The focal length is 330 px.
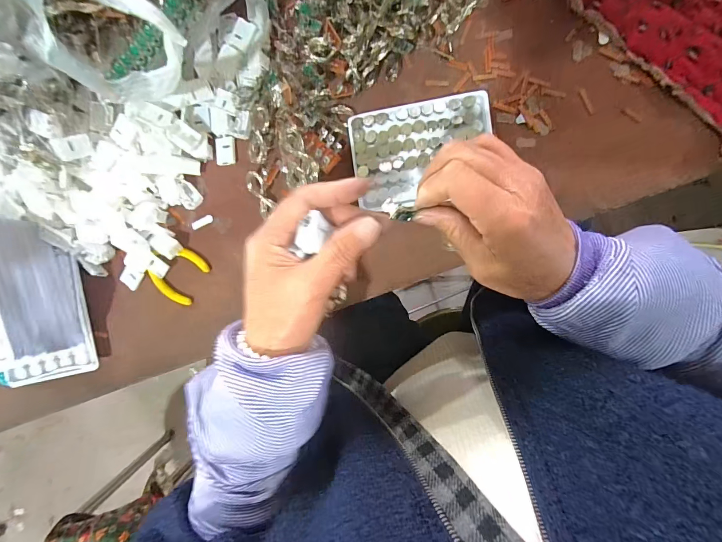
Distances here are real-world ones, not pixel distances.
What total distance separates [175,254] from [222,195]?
77 millimetres

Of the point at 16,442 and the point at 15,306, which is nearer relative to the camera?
the point at 15,306

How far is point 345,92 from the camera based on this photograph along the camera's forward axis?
32.6 cm

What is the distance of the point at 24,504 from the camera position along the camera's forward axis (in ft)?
4.166

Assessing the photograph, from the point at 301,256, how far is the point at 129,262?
0.224 metres

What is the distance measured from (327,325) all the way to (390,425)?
0.283 metres

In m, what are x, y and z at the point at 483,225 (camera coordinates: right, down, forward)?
(0.074, -0.027, 0.199)

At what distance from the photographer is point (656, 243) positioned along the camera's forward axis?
0.846 ft

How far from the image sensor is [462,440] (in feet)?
0.834

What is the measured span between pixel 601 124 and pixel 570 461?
0.936 ft

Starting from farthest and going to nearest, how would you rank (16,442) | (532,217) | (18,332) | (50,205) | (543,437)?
(16,442) → (50,205) → (18,332) → (543,437) → (532,217)

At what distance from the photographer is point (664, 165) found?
297mm

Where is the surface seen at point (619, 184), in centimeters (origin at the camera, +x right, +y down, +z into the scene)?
(23.5, -7.9, 30.1)

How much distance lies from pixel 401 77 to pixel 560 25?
0.148 m

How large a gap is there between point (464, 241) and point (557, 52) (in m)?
0.228

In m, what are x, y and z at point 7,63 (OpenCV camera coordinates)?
(-0.276, -0.162, 0.267)

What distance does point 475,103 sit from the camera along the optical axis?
0.308 m

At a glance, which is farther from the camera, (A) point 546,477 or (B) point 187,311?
(B) point 187,311

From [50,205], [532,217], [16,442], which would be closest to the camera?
[532,217]

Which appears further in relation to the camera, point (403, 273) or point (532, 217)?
point (403, 273)

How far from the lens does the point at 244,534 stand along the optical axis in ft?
0.820

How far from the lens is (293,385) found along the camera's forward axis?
22.2 centimetres

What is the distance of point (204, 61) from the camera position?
33.4 cm
